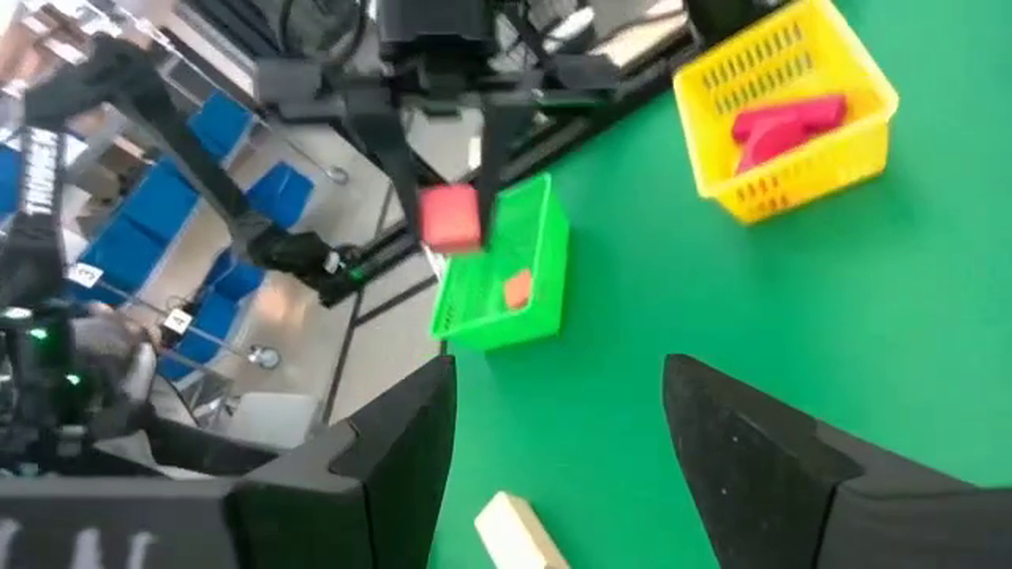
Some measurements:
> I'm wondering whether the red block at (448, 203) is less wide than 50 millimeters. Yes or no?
yes
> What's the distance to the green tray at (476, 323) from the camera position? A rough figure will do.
419 millimeters
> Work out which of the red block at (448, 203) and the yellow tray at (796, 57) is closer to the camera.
the red block
